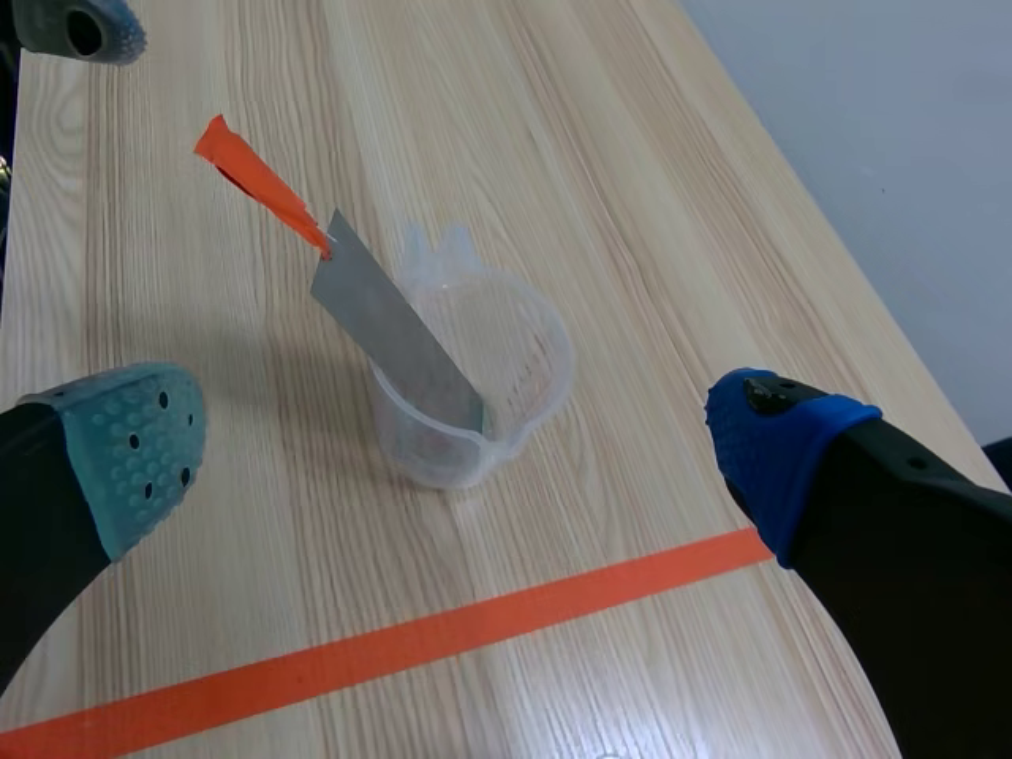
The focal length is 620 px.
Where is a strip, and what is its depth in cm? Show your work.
Location: (117, 728)
Edge pixels: (378, 630), (390, 673)
Size in pixels = sqrt((390 - 378)^2 + (673 - 630)^2) = 45 px
Real size: about 1.9 cm
Depth = focal length * real size / size in pixels = 620 * 1.9 / 45 = 26.2 cm
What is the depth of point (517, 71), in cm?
53.3
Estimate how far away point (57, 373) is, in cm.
30.4
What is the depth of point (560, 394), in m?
0.27
